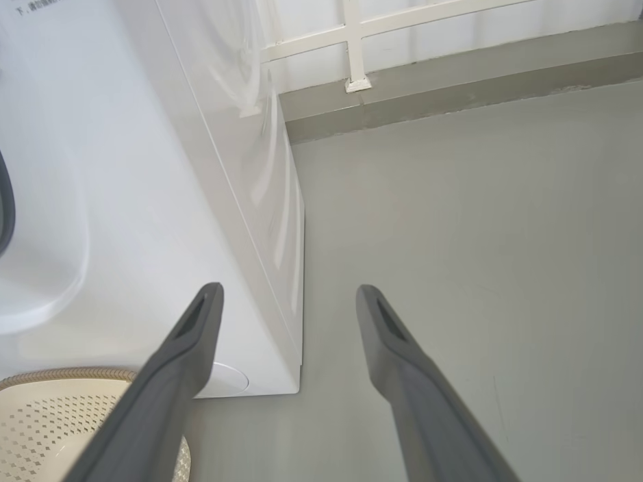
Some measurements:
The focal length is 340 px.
Input: How far off is the grey ledge at (457,75) from whoever took this picture?
A. 88.7 cm
B. 48.6 cm
Output: A. 88.7 cm
Input: Is the washing machine at (129,197) more than 11 cm from where the picture was taken?
A. Yes
B. No
Output: A. Yes
Input: I'd like to know which is nearer the camera: the point at (456,144) or the point at (77,441).
A. the point at (456,144)
B. the point at (77,441)
Output: B. the point at (77,441)
Input: I'd like the distance from the camera to the point at (414,116).
A. 41.4 cm
B. 90.1 cm
C. 196.1 cm
Output: B. 90.1 cm
